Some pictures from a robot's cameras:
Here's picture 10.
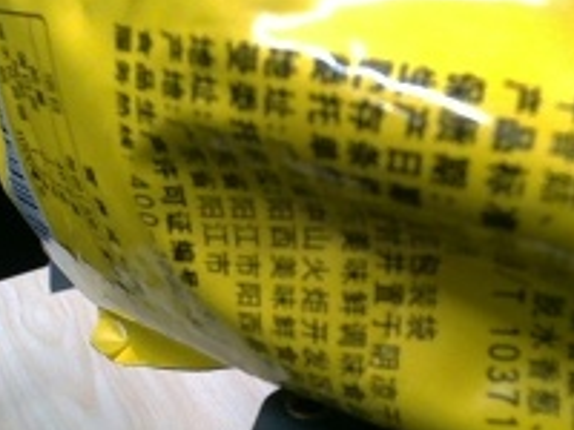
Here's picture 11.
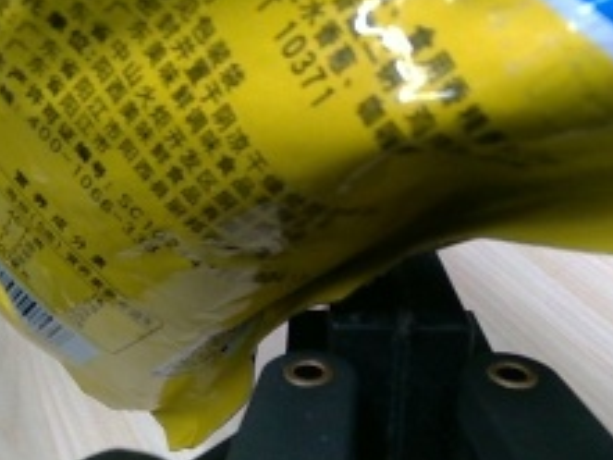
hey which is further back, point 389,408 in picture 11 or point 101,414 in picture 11 point 101,414 in picture 11
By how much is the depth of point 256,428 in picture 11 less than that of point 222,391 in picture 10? 21.2 centimetres
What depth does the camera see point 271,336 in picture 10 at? approx. 6.2 centimetres
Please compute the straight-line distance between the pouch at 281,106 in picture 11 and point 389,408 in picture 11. approx. 4.2 centimetres
